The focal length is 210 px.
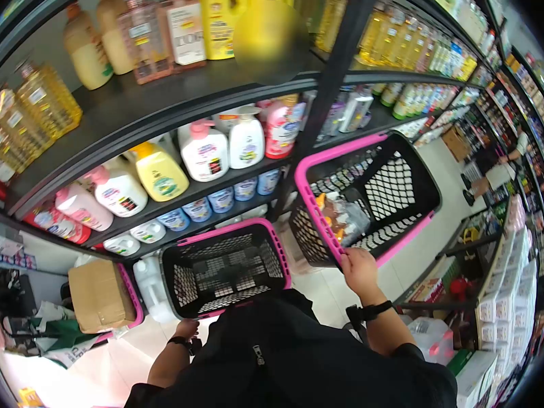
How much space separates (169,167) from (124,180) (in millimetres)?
129

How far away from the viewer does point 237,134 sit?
0.517 meters

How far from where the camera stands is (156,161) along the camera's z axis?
426mm

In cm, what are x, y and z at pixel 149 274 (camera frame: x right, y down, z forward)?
(-57.1, 33.9, 82.8)

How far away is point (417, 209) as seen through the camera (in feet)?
2.367

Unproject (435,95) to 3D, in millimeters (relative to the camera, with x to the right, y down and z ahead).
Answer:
(944, -605, 790)

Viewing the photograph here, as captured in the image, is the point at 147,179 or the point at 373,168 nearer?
the point at 147,179

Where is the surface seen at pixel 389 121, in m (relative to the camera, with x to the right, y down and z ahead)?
(0.603, -0.411, 0.884)

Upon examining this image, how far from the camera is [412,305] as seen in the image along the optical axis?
1.156m

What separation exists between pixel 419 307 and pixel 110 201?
1.845 metres

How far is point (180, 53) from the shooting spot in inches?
11.48

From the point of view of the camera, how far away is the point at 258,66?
0.386 metres

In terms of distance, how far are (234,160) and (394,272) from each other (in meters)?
1.504

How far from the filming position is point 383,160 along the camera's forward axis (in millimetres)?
827

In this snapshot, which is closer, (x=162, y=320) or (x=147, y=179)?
(x=147, y=179)

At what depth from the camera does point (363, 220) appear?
3.292 feet

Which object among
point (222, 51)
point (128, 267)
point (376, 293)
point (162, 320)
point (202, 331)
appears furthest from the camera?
point (128, 267)

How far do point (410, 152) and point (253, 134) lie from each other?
65.3cm

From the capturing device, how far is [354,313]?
444mm

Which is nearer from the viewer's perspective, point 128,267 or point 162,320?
point 162,320

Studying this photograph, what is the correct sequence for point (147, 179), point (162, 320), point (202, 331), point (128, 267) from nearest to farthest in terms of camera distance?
point (147, 179) < point (202, 331) < point (162, 320) < point (128, 267)

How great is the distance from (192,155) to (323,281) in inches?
48.95

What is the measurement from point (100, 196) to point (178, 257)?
666 millimetres
